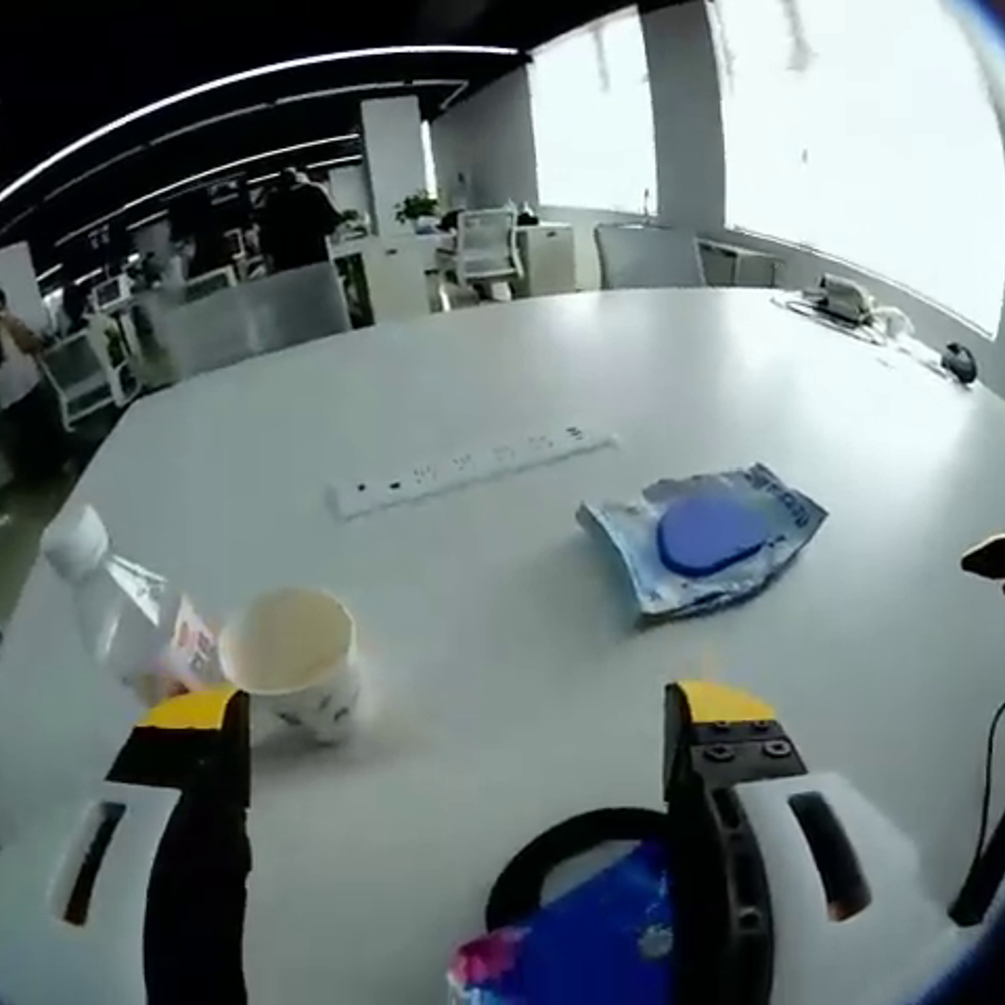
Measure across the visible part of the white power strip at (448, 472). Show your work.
Real span ≈ 28.5 cm
Endpoints: (332, 504), (595, 432)
Span in pixels = √((595 - 332)² + (504 - 432)²) = 273 px
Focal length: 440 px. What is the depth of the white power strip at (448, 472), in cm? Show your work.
Depth = focal length · real span / span in pixels = 440 · 28.5 / 273 = 45.9 cm
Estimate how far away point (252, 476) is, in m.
0.472
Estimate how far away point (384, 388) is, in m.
0.612
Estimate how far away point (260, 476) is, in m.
0.467
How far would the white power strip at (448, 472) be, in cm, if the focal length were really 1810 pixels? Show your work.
Depth = focal length · real span / span in pixels = 1810 · 28.5 / 273 = 189.0 cm
